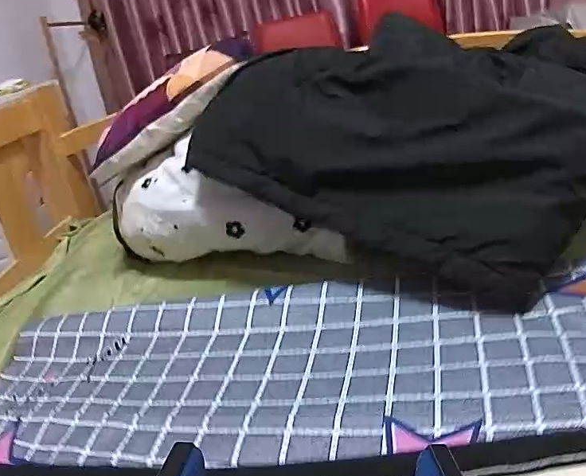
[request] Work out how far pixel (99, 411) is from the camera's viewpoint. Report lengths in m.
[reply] 0.481 m
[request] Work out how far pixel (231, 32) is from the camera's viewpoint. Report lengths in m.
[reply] 2.223 m
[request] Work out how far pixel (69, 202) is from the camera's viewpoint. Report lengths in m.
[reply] 1.151 m
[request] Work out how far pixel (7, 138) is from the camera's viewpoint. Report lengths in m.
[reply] 0.959 m
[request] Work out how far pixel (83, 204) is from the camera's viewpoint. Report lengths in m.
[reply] 1.188 m
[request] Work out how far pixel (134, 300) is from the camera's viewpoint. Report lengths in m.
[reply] 0.724 m
